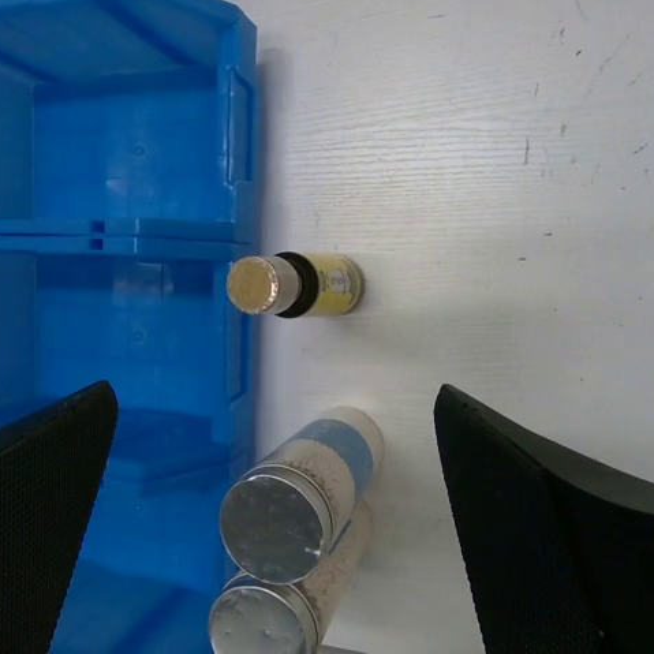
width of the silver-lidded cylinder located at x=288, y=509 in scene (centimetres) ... 5
